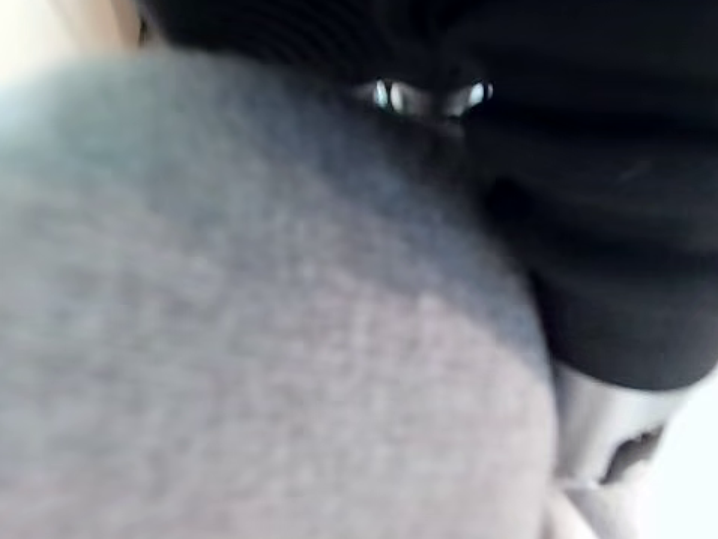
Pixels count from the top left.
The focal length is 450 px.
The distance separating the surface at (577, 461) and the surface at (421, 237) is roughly 5 centimetres.
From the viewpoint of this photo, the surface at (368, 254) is 6 centimetres away.
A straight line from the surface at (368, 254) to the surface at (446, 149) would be 2 centimetres long.
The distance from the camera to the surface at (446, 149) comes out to 7 centimetres.
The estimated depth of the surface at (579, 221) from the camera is 6 centimetres.
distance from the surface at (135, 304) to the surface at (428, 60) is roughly 5 centimetres
